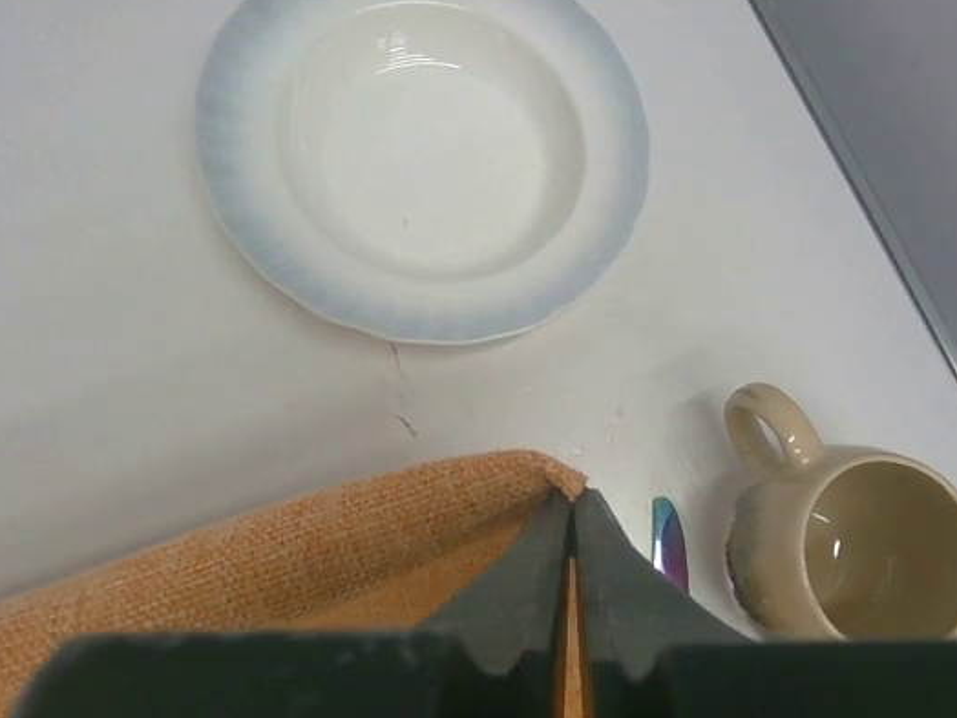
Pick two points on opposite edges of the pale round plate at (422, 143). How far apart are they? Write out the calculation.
Actual size ≈ 20.4 cm
Edges: (199, 158), (647, 158)
Apparent size = 647 − 199 = 448 px
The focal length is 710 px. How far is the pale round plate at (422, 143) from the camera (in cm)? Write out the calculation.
Distance = focal length × actual size / apparent size = 710 × 20.4 / 448 = 32.3 cm
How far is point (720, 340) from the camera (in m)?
0.381
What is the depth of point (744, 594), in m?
0.090
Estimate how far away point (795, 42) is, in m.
0.477
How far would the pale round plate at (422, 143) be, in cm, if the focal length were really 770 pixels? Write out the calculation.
Distance = focal length × actual size / apparent size = 770 × 20.4 / 448 = 35.1 cm
